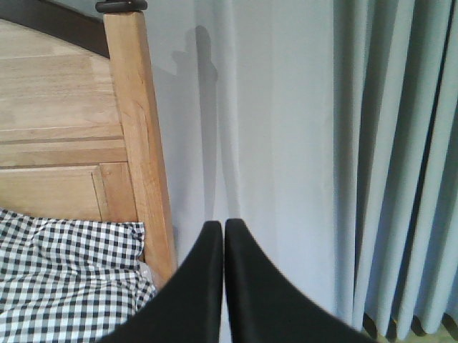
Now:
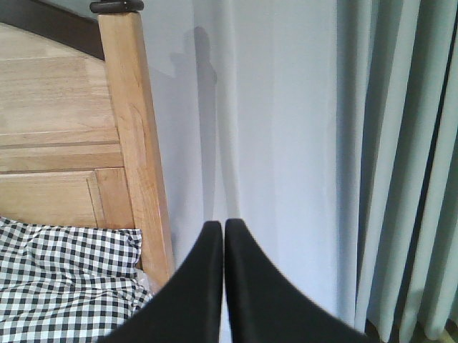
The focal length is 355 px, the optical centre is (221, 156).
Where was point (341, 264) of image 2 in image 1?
[339, 258]
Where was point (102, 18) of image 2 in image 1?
[107, 18]
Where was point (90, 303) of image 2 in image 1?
[95, 293]
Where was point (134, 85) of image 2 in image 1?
[138, 82]
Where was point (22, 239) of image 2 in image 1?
[29, 232]
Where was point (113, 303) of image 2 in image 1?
[117, 293]
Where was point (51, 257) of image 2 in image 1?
[57, 249]
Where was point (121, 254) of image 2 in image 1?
[124, 246]
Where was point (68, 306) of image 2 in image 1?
[74, 295]
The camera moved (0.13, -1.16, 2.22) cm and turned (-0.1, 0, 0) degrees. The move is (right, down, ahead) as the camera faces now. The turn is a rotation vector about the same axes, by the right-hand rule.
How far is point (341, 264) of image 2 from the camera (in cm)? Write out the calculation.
Same point in image 1: (339, 258)
Lens distortion: small
Without the rotation = (339, 258) rotated by (0.1, 0, 0) degrees = (339, 257)
Disparity in y = 257 - 264 = -7 px, too small to triangulate
Depth by eye ~ 99.1 cm
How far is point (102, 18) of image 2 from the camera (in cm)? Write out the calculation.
Same point in image 1: (107, 18)
Lens distortion: small
Without the rotation = (107, 18) rotated by (0.1, 0, 0) degrees = (107, 17)
Disparity in x = 107 - 102 = 5 px, too small to triangulate
Depth by eye ~ 59.5 cm
